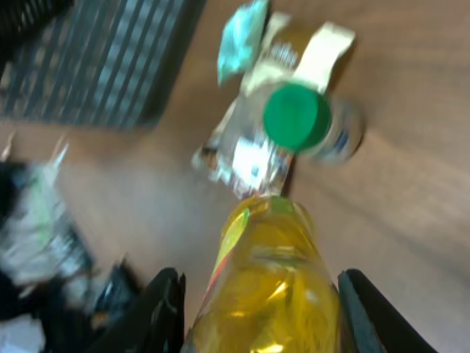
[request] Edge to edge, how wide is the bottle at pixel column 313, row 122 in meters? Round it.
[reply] 0.06 metres.
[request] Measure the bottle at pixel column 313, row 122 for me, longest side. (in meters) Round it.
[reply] 0.10 metres.
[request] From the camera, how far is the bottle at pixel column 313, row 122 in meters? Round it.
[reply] 0.35 metres.
